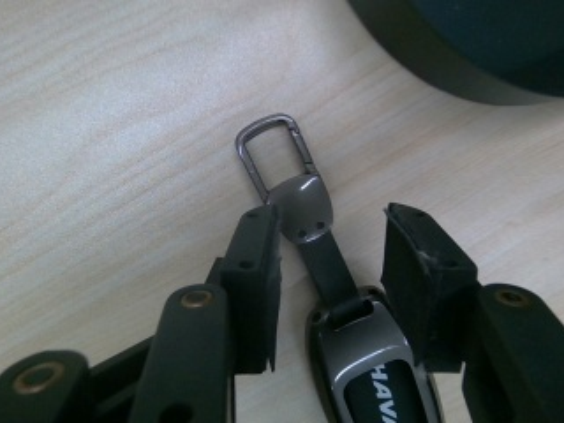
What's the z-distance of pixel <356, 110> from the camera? 13.0 cm
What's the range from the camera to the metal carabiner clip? 12.9 cm
